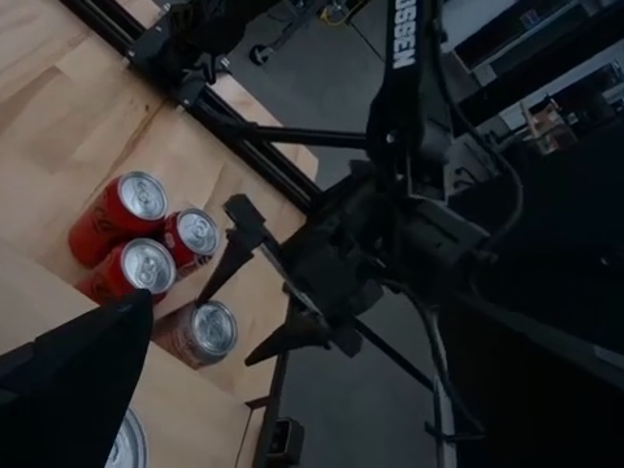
<question>Gripper yanks the orange can near (124, 216) sideways, camera view: which way does it go, left or right?</question>
<answer>right</answer>
<question>Scanning this photo from top to bottom, which of the silver-topped can near (196, 332) or the orange can near (124, 216) do you reach last?</question>
<answer>the silver-topped can</answer>
<question>Going from the top of the image toward the bottom, which do you get to later: the silver-topped can near (196, 332) or the orange can near (124, 216)?</question>
<answer>the silver-topped can</answer>
<question>If I poke the silver-topped can near (196, 332) on its left side, will it slide toward the centre of the photo?</question>
<answer>yes</answer>
<question>Which half of the photo could you skip when looking for the silver-topped can near (196, 332), right or left?</question>
<answer>right</answer>
